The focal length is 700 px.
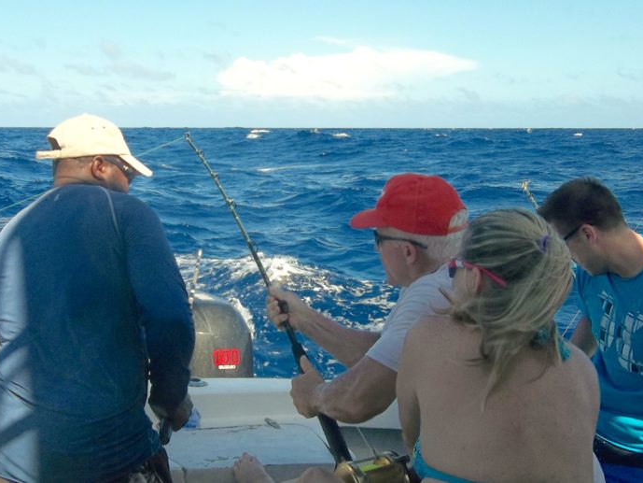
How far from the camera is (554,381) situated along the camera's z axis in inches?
55.4

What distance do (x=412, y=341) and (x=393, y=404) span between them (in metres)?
1.61

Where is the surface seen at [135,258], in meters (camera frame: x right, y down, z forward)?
(-0.46, 0.04, 1.74)

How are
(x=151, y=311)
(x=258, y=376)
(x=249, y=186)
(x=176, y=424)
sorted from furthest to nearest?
1. (x=249, y=186)
2. (x=258, y=376)
3. (x=176, y=424)
4. (x=151, y=311)

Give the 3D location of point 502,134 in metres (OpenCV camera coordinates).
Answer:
(13.04, -7.67, 50.98)

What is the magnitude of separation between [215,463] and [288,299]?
2.19 feet

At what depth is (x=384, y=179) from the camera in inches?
674

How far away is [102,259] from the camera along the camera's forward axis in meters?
1.73

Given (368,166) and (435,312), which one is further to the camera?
(368,166)

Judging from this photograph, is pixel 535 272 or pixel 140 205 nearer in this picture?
pixel 535 272

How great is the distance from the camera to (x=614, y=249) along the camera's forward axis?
2.37 metres

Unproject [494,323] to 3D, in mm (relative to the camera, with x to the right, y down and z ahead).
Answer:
(345, 164, 1414)

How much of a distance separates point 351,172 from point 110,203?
17602 mm

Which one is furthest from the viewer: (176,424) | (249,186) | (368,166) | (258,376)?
(368,166)

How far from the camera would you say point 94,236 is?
1.72 meters

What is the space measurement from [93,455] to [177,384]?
0.95ft

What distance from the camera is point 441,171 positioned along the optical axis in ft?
61.2

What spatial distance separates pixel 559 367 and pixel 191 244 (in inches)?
345

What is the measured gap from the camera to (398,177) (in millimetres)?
2087

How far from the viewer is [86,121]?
6.55 ft

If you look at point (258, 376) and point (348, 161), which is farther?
point (348, 161)

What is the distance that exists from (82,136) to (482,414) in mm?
1294

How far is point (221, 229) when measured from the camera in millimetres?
11120
